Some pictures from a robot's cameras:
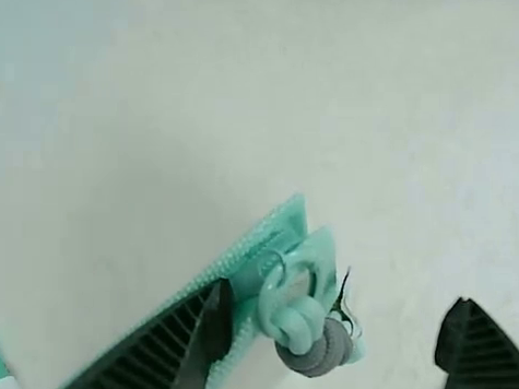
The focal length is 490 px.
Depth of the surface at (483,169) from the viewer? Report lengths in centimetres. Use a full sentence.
The picture puts the surface at (483,169) at a depth of 31.1 cm.
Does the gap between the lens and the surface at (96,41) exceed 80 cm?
No.
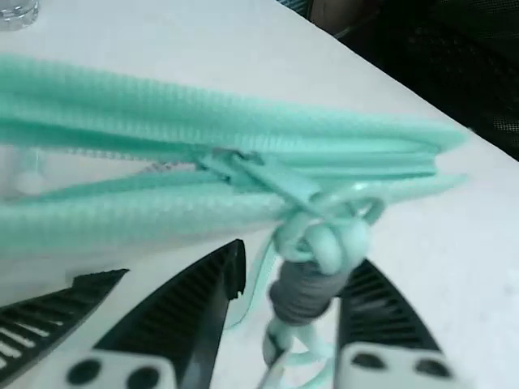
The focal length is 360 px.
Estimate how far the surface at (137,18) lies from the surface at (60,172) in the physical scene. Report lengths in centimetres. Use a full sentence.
As the crow flies, the surface at (60,172) to the surface at (137,18) is 21.8 cm.
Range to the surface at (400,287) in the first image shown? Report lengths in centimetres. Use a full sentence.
Relative to the camera, the surface at (400,287) in the first image shown sits at a depth of 29.8 cm.
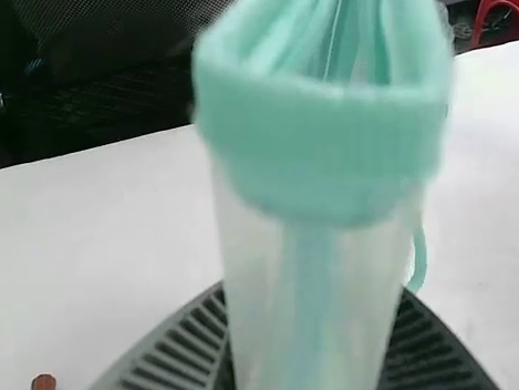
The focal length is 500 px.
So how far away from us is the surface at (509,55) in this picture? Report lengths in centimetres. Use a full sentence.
Seen from the camera, the surface at (509,55) lies at a depth of 48.4 cm.
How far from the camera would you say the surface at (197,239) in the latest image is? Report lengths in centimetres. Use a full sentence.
Seen from the camera, the surface at (197,239) in the latest image lies at a depth of 32.6 cm.
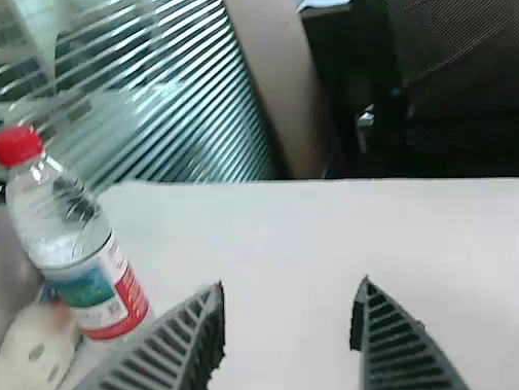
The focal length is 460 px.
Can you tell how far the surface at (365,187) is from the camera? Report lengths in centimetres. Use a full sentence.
The estimated depth of the surface at (365,187) from the camera is 52.7 cm.
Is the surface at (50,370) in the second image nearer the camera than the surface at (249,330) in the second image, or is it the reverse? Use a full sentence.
When the surface at (50,370) in the second image and the surface at (249,330) in the second image are compared by distance to the camera, the closer is the surface at (50,370) in the second image.
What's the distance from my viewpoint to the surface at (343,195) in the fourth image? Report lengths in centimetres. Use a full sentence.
The surface at (343,195) in the fourth image lies at roughly 52.7 cm from the camera.
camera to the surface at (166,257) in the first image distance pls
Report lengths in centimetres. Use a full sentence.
Along the camera's viewing axis, the surface at (166,257) in the first image is 32.9 cm out.
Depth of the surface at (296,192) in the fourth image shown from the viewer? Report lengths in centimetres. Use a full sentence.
The camera is separated from the surface at (296,192) in the fourth image shown by 55.6 cm.
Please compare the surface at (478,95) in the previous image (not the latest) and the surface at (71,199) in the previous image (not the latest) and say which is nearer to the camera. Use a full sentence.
Comparing how far the surface at (478,95) in the previous image (not the latest) and the surface at (71,199) in the previous image (not the latest) are from the camera, the nearer is the surface at (71,199) in the previous image (not the latest).
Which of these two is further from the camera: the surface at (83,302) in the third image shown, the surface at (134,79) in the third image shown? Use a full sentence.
For the surface at (83,302) in the third image shown versus the surface at (134,79) in the third image shown, the deeper object is the surface at (134,79) in the third image shown.
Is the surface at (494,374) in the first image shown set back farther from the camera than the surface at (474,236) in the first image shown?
No.
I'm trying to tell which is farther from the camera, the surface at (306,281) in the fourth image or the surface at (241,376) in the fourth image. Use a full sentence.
Given the surface at (306,281) in the fourth image and the surface at (241,376) in the fourth image, the farther one from the lens is the surface at (306,281) in the fourth image.
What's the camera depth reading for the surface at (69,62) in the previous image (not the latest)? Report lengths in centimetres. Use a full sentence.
Along the camera's viewing axis, the surface at (69,62) in the previous image (not the latest) is 70.5 cm out.
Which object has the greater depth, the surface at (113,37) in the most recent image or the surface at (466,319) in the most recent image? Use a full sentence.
Between the surface at (113,37) in the most recent image and the surface at (466,319) in the most recent image, the more distant from the lens is the surface at (113,37) in the most recent image.
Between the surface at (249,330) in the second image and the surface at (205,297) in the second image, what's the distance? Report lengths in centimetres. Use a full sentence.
The actual distance between the surface at (249,330) in the second image and the surface at (205,297) in the second image is close to 15.9 cm.
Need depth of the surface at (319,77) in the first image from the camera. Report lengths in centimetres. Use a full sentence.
The distance from the camera to the surface at (319,77) in the first image is 34.6 cm.
